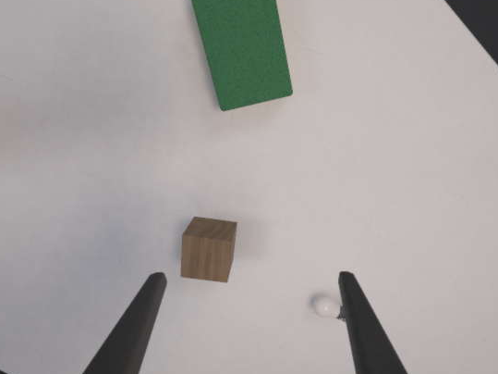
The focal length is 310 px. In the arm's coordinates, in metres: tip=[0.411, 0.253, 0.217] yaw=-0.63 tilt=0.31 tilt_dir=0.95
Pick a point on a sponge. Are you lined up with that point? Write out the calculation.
Sponge: pixel (242, 43)
Spot straight below the gripper: (266, 163)
Offset right in the picture ≈ -0.016 m
Offset up in the picture ≈ 0.111 m
Picture right, in the arm's axes = (cos(yaw), sin(yaw)) = (cos(-0.63), sin(-0.63)) = (0.808, -0.589)
Picture up, in the arm's axes = (-sin(yaw), cos(yaw)) = (0.589, 0.808)
Move = offset right × picture right + offset up × picture up = -0.016 × (0.808, -0.589) + 0.111 × (0.589, 0.808) = (0.052, 0.099) m
New position = tip + move = (0.411, 0.253) + (0.052, 0.099) = (0.463, 0.352) m
Length of the move = √(0.052² + 0.099²) = 0.112 m
Lined up (within 0.02 m)? 0.112 ≥ 0.02, so no
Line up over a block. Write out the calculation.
Block: pixel (208, 249)
Spot straight below the gripper: (266, 163)
Offset right in the picture ≈ -0.059 m
Offset up in the picture ≈ -0.077 m
Picture right, in the arm's axes = (cos(yaw), sin(yaw)) = (cos(-0.63), sin(-0.63)) = (0.808, -0.589)
Picture up, in the arm's axes = (-sin(yaw), cos(yaw)) = (0.589, 0.808)
Move = offset right × picture right + offset up × picture up = -0.059 × (0.808, -0.589) + (-0.077) × (0.589, 0.808) = (-0.093, -0.027) m
New position = tip + move = (0.411, 0.253) + (-0.093, -0.027) = (0.318, 0.226) m
Length of the move = √((-0.093)² + (-0.027)²) = 0.097 m
Lined up to begin with (within 0.02 m)? 0.097 ≥ 0.02, so no
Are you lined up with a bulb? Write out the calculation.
Bulb: pixel (328, 307)
Spot straight below the gripper: (266, 163)
Offset right in the picture ≈ 0.072 m
Offset up in the picture ≈ -0.169 m
Picture right, in the arm's axes = (cos(yaw), sin(yaw)) = (cos(-0.63), sin(-0.63)) = (0.808, -0.589)
Picture up, in the arm's axes = (-sin(yaw), cos(yaw)) = (0.589, 0.808)
Move = offset right × picture right + offset up × picture up = 0.072 × (0.808, -0.589) + (-0.169) × (0.589, 0.808) = (-0.041, -0.179) m
New position = tip + move = (0.411, 0.253) + (-0.041, -0.179) = (0.370, 0.074) m
Length of the move = √((-0.041)² + (-0.179)²) = 0.184 m
Lined up (within 0.02 m)? 0.184 ≥ 0.02, so no
